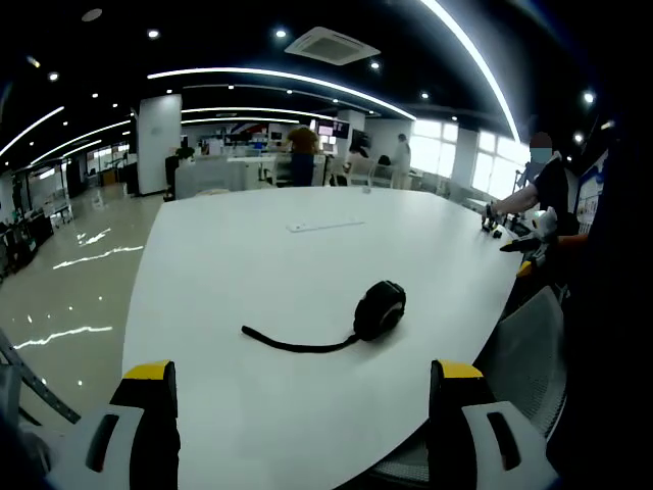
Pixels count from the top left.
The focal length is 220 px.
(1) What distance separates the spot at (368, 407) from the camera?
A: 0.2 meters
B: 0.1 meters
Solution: A
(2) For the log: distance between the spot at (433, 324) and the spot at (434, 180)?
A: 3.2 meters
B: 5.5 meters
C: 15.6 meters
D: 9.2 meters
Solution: B
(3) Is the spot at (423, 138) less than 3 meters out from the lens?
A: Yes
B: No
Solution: B
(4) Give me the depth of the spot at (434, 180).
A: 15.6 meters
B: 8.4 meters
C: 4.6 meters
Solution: C
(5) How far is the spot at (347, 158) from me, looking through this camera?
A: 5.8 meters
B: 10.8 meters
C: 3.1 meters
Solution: C
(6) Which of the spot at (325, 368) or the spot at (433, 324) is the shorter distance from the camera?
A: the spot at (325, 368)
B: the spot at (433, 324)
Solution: A
